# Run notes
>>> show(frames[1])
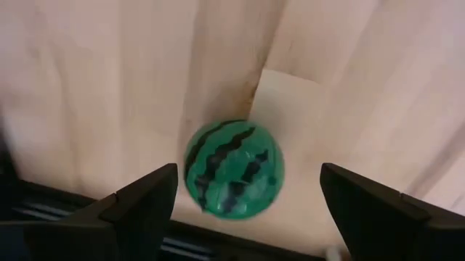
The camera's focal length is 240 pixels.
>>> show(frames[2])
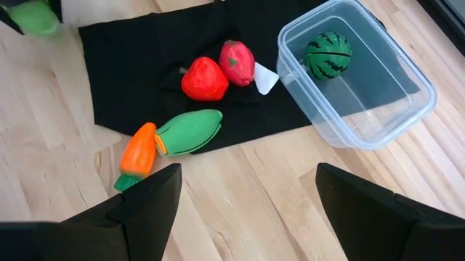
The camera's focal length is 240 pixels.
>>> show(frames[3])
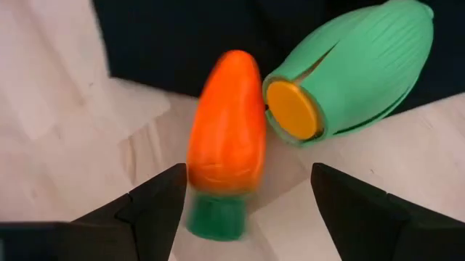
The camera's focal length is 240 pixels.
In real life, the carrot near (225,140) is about 92 mm long.
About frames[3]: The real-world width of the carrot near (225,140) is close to 35 mm.
